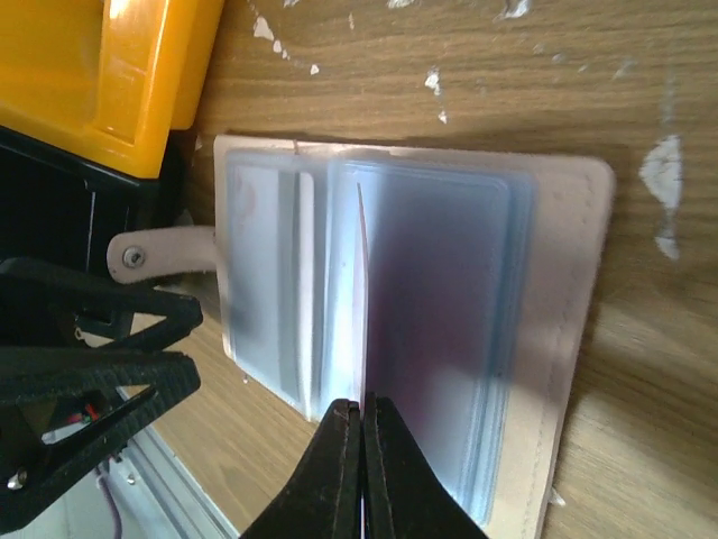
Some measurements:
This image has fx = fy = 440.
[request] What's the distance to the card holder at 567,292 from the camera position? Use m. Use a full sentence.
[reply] The distance between the camera and the card holder at 567,292 comes out to 0.095 m.
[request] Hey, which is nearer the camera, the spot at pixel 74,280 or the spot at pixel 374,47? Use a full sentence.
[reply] Looking at the spot at pixel 74,280 and the spot at pixel 374,47, the camera sits closer to the spot at pixel 374,47.
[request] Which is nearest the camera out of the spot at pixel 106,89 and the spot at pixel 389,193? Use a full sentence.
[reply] Of the spot at pixel 389,193 and the spot at pixel 106,89, the one nearer the lens is the spot at pixel 389,193.
